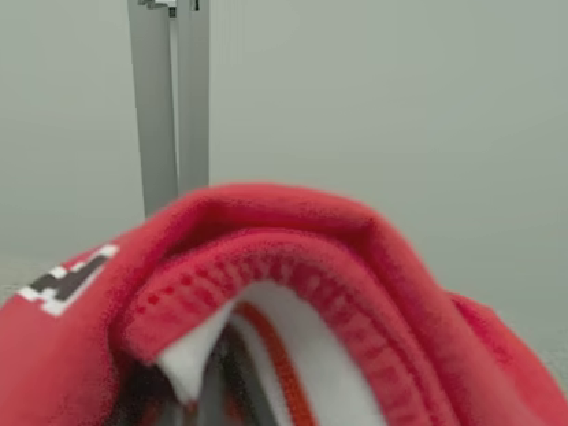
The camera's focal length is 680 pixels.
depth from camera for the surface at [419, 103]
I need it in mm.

~647mm

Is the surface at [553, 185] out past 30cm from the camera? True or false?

true

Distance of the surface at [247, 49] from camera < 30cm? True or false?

false

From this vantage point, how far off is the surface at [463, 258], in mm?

~709mm

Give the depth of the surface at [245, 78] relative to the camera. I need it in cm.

~65.8cm

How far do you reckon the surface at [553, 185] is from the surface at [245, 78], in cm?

~29.5cm

